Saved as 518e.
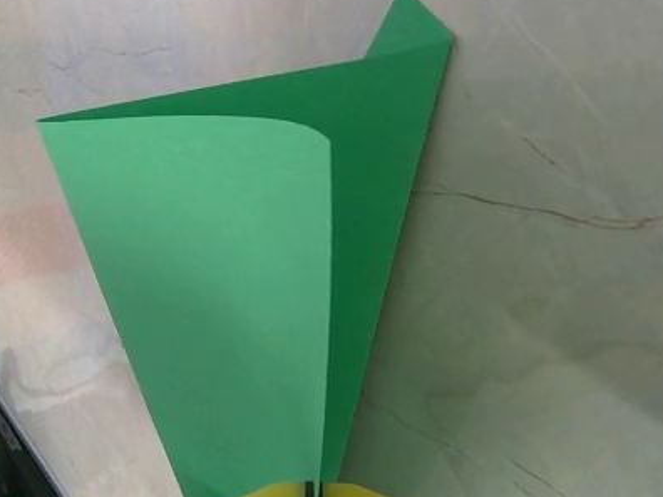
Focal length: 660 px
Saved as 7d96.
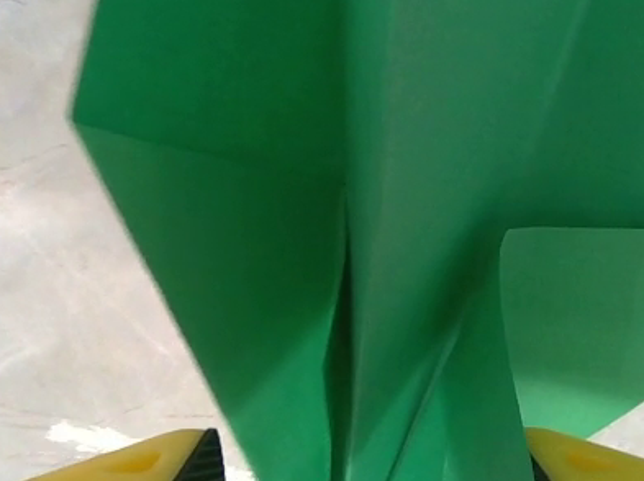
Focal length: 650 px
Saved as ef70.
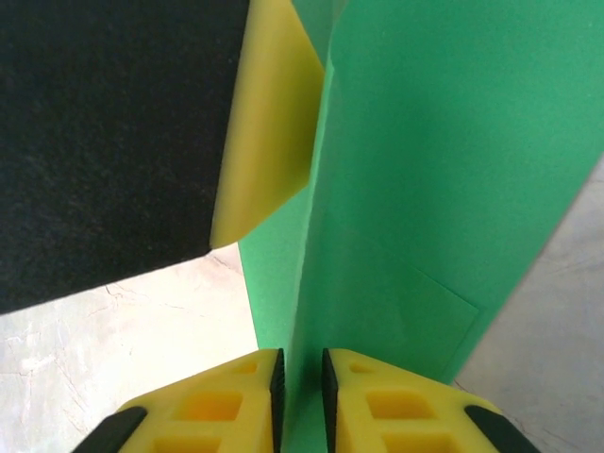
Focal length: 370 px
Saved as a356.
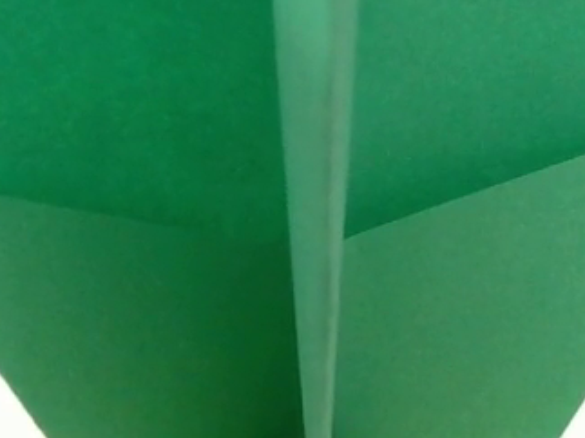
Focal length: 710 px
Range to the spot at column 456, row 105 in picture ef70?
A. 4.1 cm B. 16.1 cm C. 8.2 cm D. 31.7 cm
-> C
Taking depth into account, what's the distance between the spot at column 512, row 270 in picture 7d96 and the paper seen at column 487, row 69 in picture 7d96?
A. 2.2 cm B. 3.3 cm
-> B
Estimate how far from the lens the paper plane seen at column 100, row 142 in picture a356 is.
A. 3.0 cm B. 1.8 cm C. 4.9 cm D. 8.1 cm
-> D
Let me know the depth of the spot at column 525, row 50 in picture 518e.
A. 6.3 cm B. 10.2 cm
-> B
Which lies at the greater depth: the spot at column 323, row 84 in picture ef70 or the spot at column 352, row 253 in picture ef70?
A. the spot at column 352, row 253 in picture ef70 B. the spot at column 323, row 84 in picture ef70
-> A
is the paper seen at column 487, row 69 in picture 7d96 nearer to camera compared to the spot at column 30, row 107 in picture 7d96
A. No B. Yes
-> B
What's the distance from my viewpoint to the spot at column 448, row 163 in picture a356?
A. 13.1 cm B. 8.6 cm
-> B
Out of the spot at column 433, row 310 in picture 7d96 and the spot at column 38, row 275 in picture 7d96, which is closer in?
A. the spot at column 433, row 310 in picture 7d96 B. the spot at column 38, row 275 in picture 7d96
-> A
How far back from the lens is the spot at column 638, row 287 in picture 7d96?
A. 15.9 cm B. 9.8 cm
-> B
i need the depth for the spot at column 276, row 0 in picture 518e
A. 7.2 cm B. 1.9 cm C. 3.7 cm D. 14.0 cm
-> D
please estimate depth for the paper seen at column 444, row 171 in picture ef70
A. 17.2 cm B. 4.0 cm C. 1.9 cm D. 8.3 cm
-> D
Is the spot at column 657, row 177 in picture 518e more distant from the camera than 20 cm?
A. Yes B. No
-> B
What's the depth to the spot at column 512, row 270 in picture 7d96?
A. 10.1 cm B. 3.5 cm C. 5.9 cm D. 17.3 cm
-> A
